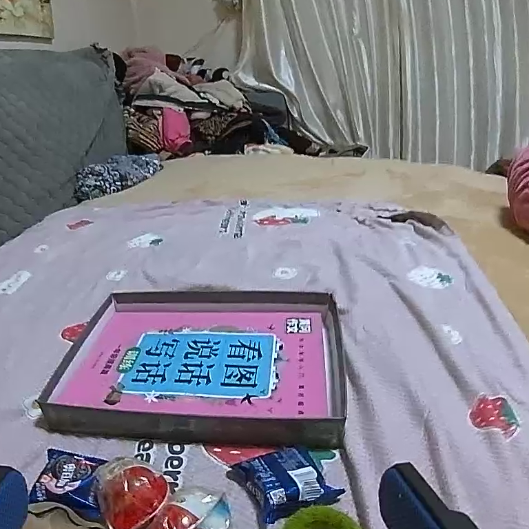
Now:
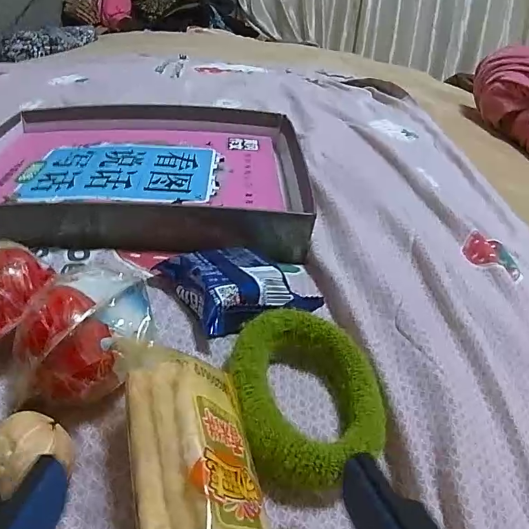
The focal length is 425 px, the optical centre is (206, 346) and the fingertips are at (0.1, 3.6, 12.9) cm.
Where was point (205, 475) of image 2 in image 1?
out of view
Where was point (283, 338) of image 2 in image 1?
[312, 525]
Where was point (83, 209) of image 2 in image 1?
[177, 415]
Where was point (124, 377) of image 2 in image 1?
out of view
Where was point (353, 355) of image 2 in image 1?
out of view
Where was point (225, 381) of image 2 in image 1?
out of view
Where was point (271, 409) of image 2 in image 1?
out of view
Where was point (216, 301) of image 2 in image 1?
[271, 501]
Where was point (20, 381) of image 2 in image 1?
out of view
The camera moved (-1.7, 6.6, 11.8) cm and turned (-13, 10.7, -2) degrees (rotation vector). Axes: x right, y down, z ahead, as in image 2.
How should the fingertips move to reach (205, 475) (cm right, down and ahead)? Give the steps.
In image 1: out of view, so can't triangulate
Estimated depth: about 11.4 cm
Right of the camera = (x - centre x) * depth / focal length = (205 - 206) * 11.4 / 425 = 0.0 cm
Down from the camera = (y - centre y) * depth / focal length = (475 - 346) * 11.4 / 425 = 3.5 cm
From the fingertips = (right, down, depth) - fingertips = (0.0, 3.5, 11.4) - (0.1, 3.6, 12.9) = (-0.1, -0.1, -1.5) cm
Would closing now pinch that exact spot? yes
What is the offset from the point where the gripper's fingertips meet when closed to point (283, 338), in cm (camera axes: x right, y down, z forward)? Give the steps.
In image 1: (312, 525)
Lens distortion: too large to triangulate
Estimated depth: about 18.7 cm
Right of the camera = (x - centre x) * depth / focal length = (283 - 206) * 18.7 / 425 = 3.4 cm
Down from the camera = (y - centre y) * depth / focal length = (338 - 346) * 18.7 / 425 = -0.4 cm
From the fingertips = (right, down, depth) - fingertips = (3.4, -0.4, 18.7) - (0.1, 3.6, 12.9) = (3.3, -4.0, 5.8) cm
Would closing now pinch that exact spot? no
